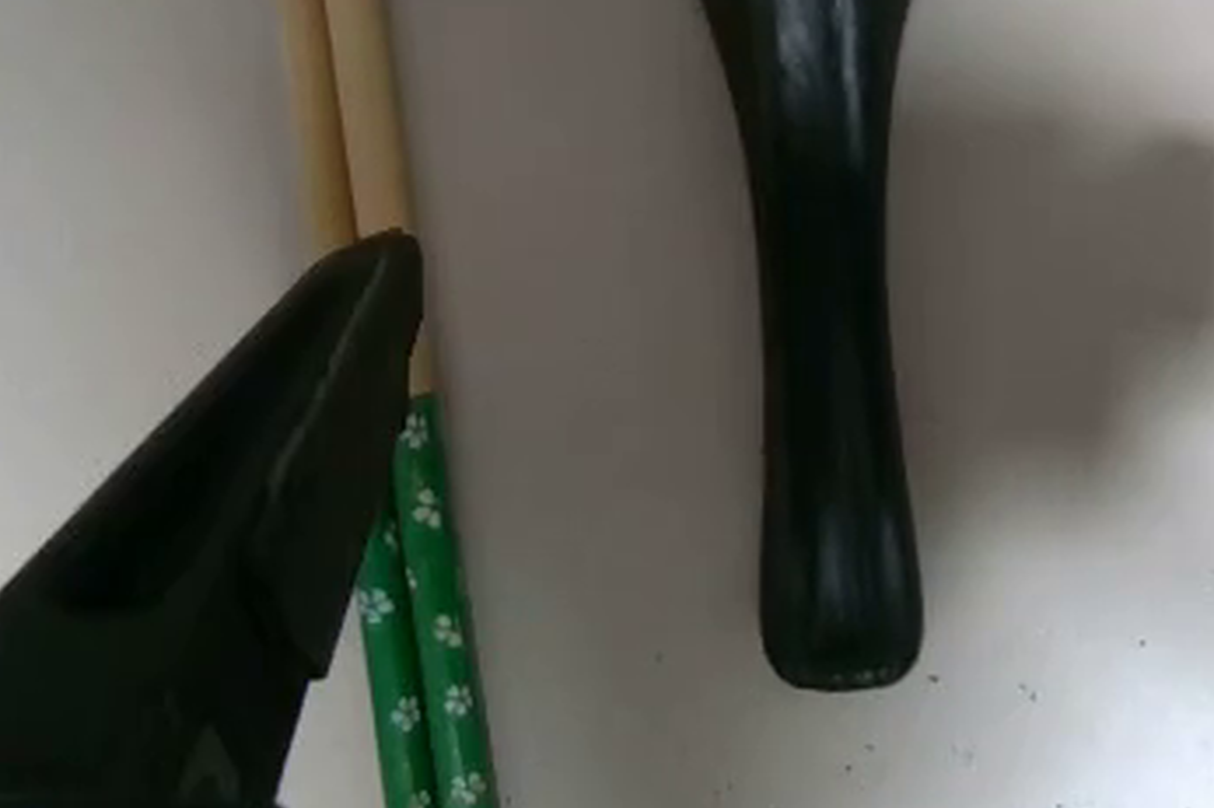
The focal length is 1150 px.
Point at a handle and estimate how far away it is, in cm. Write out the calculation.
Location: (816, 113)
Edges: (759, 261), (885, 256)
Apparent size = sqrt((885 - 759)**2 + (261 - 256)**2) = 126 px
Physical size ~ 1.6 cm
Depth = focal length * physical size / apparent size = 1150 * 1.6 / 126 = 14.6 cm
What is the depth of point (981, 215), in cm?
15.8
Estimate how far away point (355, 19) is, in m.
0.155
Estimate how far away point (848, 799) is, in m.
0.163
